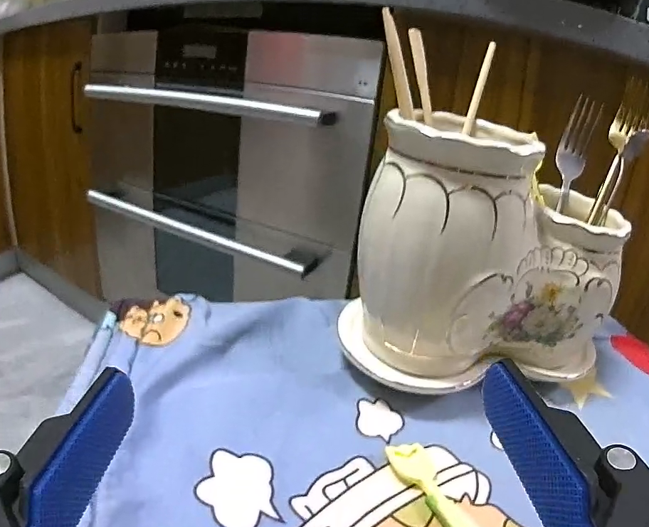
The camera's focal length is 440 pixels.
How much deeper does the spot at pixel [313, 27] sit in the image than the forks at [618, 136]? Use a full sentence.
In this image, the spot at pixel [313, 27] is behind the forks at [618, 136] by roughly 30.4 cm.

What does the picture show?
A gripper reaches toward a yellow utensil on a blue cartoon cloth, with a cream utensil holder nearby in a kitchen.

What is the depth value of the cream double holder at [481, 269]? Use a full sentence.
The camera is separated from the cream double holder at [481, 269] by 19.5 cm.

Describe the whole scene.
A cream ceramic holder with wooden sticks and forks stands on a blue cartoon-print cloth, with a pale yellow plastic utensil lying in front. Two blue-padded gripper fingers reach in from the bottom corners. Behind are a stainless steel appliance with two long handles and brown wooden cabinets.

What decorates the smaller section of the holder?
It has a painted bunch of flowers with green leaves.

